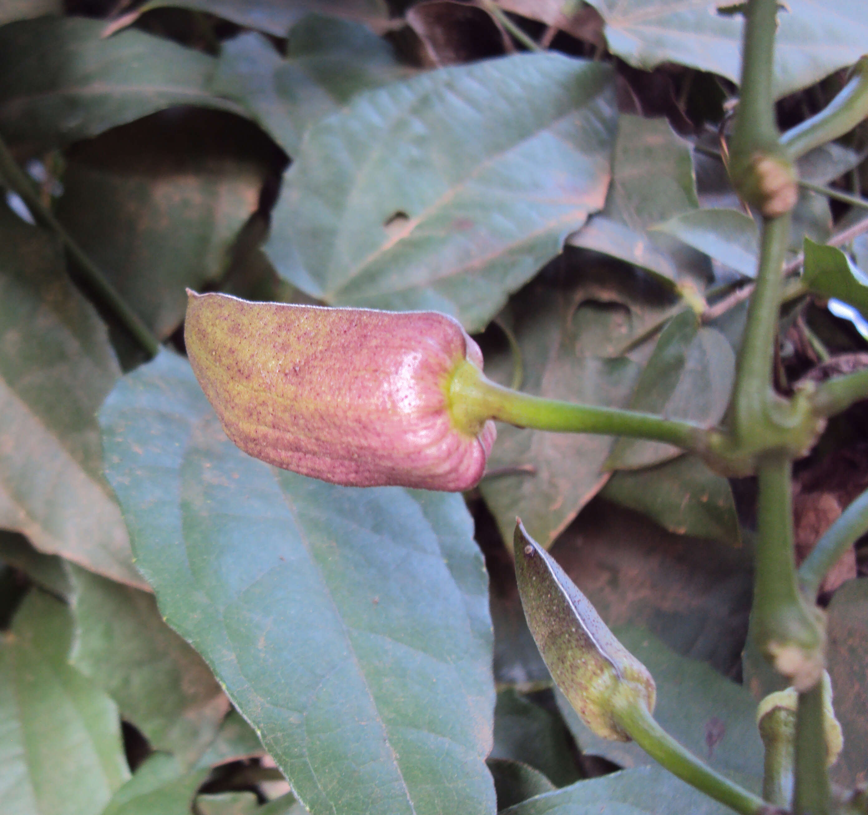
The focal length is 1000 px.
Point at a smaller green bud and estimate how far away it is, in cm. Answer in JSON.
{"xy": [578, 644], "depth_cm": 9.6}
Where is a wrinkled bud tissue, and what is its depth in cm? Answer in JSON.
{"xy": [338, 391], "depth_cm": 9.0}
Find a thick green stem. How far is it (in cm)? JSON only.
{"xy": [557, 413], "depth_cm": 8.7}
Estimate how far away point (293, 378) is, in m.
0.09
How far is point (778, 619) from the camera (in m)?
0.08
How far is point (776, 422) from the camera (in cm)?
8.3
